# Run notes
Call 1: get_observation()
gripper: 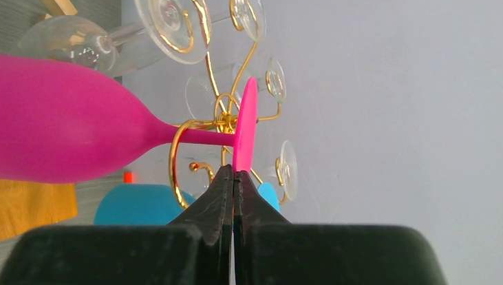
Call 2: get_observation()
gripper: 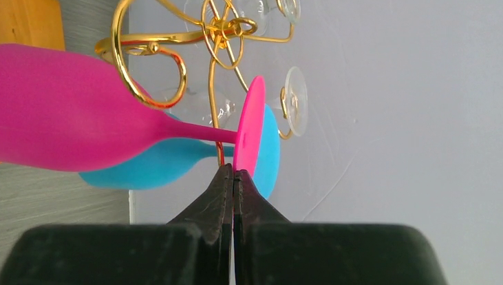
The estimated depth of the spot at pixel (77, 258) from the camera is 3.1 centimetres.
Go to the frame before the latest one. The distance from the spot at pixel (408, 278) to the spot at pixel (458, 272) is 47.3 centimetres.
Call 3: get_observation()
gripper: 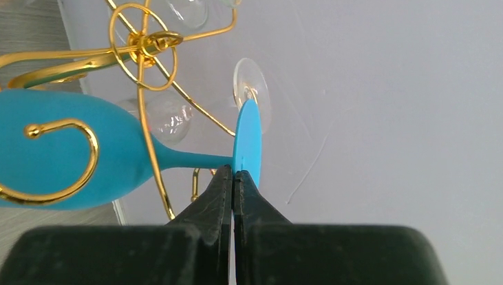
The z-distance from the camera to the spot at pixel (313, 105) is 38.6 centimetres.
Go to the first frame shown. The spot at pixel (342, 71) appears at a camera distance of 45.9 centimetres.
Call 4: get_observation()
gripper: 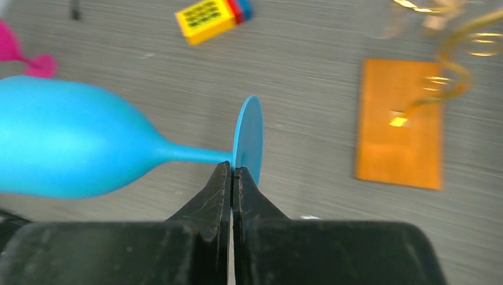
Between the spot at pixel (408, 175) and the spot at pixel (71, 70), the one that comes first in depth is the spot at pixel (408, 175).
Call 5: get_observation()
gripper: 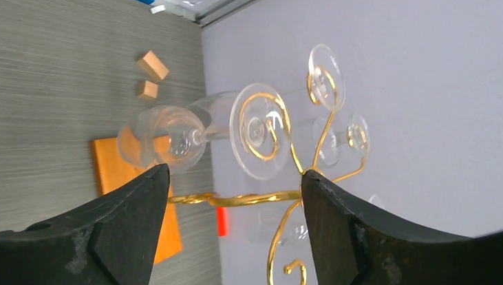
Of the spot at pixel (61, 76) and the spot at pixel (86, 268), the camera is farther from the spot at pixel (61, 76).
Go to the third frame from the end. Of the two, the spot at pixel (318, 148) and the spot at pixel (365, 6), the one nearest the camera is the spot at pixel (365, 6).
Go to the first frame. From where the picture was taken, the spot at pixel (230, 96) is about 28.5 centimetres away.
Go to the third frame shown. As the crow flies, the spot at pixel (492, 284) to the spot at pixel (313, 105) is 29.5 centimetres.
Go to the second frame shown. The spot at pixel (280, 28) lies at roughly 44.4 centimetres from the camera.
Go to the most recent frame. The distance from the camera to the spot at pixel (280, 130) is 23.6 centimetres.
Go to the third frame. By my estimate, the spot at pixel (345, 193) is 40.1 centimetres from the camera.
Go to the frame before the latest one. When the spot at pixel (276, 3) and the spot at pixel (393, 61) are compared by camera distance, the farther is the spot at pixel (276, 3).
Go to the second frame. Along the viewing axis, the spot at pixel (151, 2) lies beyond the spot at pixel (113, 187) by 26.7 centimetres.
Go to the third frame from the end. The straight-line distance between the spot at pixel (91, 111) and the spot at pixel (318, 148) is 29.6 centimetres.
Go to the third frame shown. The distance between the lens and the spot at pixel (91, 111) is 16.4 centimetres.
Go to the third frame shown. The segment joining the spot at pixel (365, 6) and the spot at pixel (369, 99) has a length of 10.4 centimetres.
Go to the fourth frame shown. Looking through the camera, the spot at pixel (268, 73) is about 55.3 centimetres away.
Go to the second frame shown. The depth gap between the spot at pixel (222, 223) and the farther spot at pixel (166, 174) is 17.2 centimetres.
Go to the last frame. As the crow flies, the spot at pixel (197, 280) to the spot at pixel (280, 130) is 44.5 centimetres.
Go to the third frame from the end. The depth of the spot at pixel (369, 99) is 35.7 centimetres.
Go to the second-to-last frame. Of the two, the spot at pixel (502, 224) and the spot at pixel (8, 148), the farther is the spot at pixel (502, 224).
